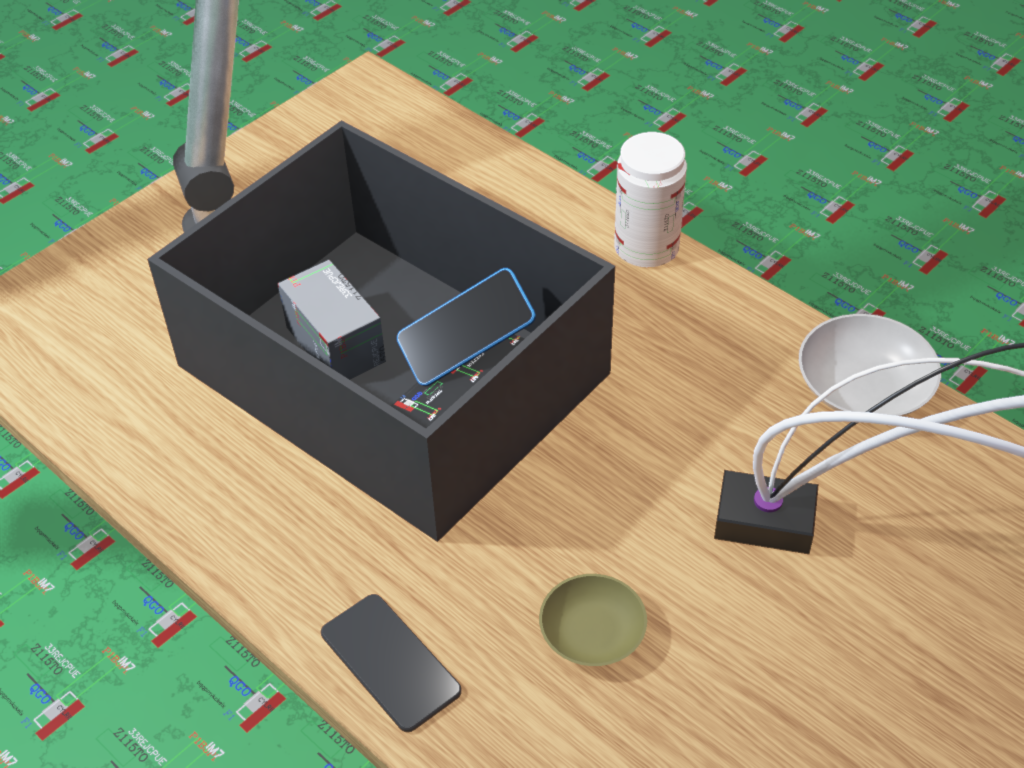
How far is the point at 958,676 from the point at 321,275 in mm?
809

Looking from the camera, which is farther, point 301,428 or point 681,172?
point 681,172

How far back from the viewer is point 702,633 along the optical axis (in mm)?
1417

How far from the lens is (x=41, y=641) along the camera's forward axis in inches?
88.47

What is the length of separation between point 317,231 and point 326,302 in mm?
155

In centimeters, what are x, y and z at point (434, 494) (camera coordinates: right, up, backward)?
(-7.7, -11.0, -143.8)

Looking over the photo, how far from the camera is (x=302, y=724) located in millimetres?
2143

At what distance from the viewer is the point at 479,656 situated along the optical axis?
4.611ft

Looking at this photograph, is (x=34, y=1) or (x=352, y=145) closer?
(x=352, y=145)

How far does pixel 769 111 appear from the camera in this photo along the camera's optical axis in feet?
10.116

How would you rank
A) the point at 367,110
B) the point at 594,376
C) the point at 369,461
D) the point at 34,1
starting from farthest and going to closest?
the point at 34,1
the point at 367,110
the point at 594,376
the point at 369,461

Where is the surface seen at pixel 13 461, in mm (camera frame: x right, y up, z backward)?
(-860, -134, -2488)

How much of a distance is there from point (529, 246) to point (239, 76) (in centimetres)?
181.6

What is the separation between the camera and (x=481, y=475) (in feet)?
4.934

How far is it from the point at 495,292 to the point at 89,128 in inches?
71.46

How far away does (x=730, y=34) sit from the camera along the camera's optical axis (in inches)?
128.79

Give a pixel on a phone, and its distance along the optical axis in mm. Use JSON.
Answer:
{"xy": [391, 662], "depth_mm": 1394}

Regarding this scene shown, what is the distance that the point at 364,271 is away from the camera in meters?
1.763
